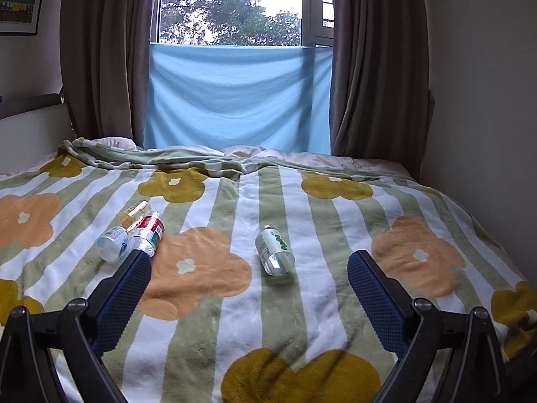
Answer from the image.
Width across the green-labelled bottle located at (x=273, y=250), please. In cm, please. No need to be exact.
~6 cm
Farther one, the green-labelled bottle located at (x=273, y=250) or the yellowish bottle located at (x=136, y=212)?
The yellowish bottle
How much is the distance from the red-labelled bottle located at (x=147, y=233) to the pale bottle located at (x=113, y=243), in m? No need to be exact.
~0.08 m
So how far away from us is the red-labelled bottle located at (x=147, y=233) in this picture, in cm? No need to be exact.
~48 cm
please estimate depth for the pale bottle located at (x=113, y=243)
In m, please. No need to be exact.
~0.44 m
